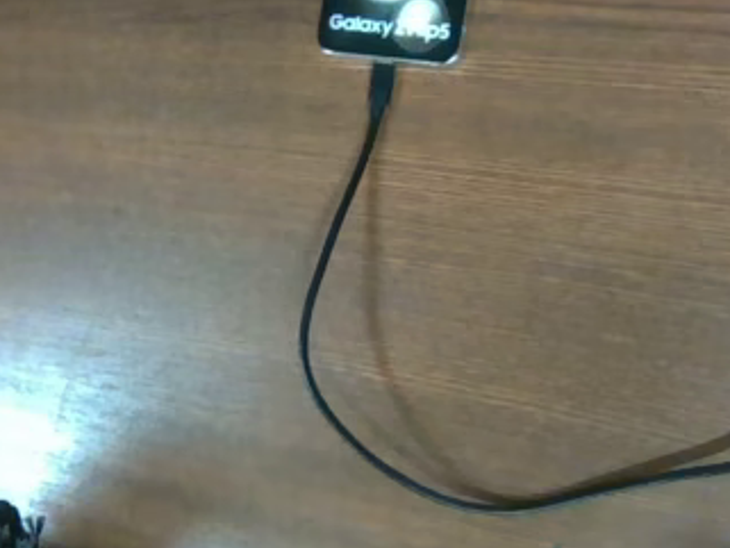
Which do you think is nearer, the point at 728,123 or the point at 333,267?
the point at 728,123

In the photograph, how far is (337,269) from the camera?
1.193 feet

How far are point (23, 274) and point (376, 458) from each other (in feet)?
0.761

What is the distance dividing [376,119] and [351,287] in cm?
8.2

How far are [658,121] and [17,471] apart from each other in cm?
39.7

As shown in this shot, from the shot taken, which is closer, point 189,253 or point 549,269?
point 549,269

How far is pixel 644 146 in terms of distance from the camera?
0.313m

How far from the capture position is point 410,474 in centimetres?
35.5

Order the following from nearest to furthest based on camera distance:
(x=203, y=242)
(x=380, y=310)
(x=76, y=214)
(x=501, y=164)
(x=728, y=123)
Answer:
(x=728, y=123) < (x=501, y=164) < (x=380, y=310) < (x=203, y=242) < (x=76, y=214)

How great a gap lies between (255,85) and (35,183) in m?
0.148

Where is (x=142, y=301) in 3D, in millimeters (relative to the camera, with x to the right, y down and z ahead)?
(-120, 15, 404)

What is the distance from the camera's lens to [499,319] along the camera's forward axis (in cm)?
33.7

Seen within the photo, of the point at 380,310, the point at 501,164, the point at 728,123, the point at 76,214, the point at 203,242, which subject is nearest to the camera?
the point at 728,123

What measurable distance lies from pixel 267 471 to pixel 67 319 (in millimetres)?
146

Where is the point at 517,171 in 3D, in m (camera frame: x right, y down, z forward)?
(0.069, -0.046, 0.332)

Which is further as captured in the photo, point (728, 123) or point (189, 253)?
point (189, 253)

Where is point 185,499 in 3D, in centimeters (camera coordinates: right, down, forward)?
(-9.6, 12.1, 40.0)

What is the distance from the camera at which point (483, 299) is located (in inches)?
13.36

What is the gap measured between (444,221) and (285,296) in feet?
0.295

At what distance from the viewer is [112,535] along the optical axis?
417 mm

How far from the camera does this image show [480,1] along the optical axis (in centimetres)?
33.4

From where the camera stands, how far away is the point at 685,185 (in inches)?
12.11

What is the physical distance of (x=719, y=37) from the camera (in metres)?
0.301
